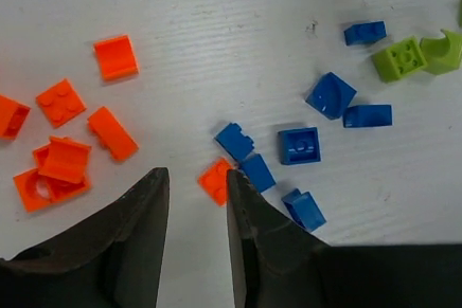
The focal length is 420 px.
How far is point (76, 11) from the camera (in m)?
0.187
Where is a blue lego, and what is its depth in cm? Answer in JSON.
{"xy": [333, 93], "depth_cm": 19.3}
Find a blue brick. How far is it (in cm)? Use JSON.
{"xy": [360, 116], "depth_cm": 18.5}
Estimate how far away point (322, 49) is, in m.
0.199
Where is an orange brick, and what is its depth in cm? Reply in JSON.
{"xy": [59, 103], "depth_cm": 18.1}
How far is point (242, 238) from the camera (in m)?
0.083
